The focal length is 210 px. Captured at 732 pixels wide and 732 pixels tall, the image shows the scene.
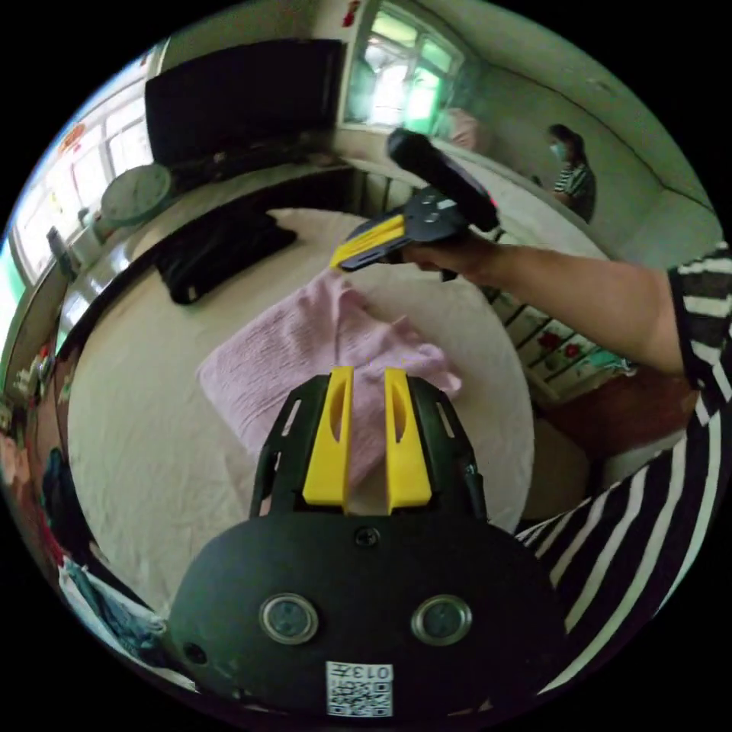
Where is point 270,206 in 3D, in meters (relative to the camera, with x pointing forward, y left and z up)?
(0.567, 0.348, 0.569)

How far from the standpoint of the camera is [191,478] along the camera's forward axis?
20.8cm

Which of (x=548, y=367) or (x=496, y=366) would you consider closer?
(x=496, y=366)

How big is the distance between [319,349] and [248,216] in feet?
1.49

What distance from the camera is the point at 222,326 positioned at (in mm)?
320

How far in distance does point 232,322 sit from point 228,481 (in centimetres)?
25.7

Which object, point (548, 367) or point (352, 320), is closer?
point (352, 320)

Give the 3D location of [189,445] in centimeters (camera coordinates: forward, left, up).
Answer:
(22.8, 25.7, -10.7)

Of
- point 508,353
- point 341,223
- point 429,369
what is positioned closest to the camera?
point 429,369

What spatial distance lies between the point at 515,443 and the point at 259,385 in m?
0.42

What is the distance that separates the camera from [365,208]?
34.52 inches

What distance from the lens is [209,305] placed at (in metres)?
0.34

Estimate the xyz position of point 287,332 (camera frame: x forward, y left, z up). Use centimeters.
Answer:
(30.6, 12.4, 5.7)

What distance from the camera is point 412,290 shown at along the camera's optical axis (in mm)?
419

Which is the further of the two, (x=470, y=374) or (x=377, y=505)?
(x=470, y=374)

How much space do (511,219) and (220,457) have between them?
1.04 meters

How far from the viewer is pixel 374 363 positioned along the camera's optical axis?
12.11 inches

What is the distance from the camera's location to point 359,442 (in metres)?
0.25

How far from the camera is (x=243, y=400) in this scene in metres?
0.27

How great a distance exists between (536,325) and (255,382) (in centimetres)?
108.8

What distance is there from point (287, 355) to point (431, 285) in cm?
33.2

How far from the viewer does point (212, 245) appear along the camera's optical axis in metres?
0.36

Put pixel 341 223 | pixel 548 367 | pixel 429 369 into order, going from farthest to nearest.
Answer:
1. pixel 548 367
2. pixel 341 223
3. pixel 429 369
